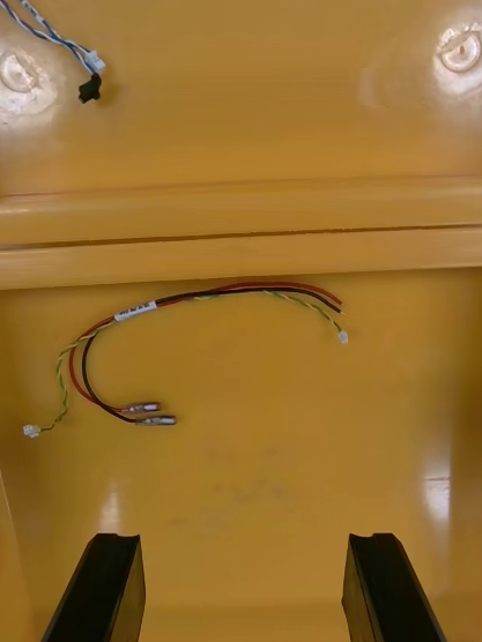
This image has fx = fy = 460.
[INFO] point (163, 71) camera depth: 0.214 meters
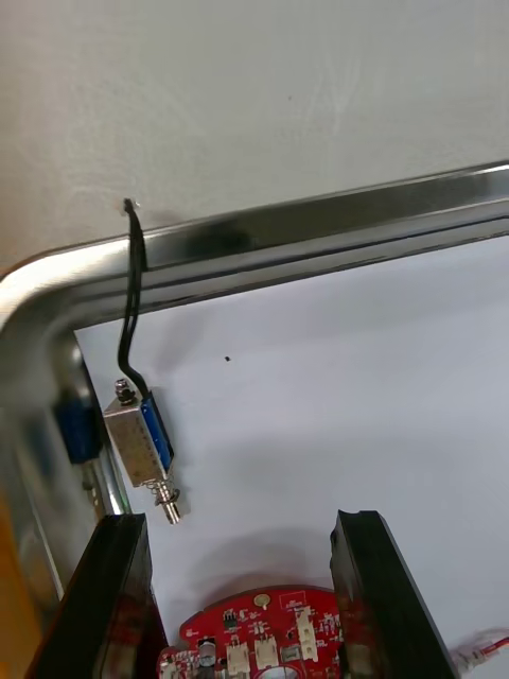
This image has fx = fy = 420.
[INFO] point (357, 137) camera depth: 0.147 meters
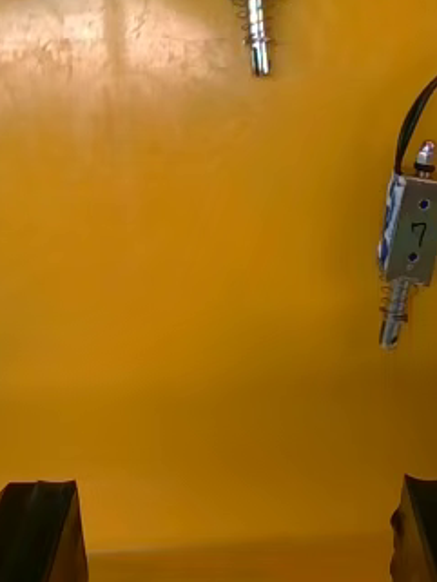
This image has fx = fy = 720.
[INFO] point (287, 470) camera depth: 0.231 meters
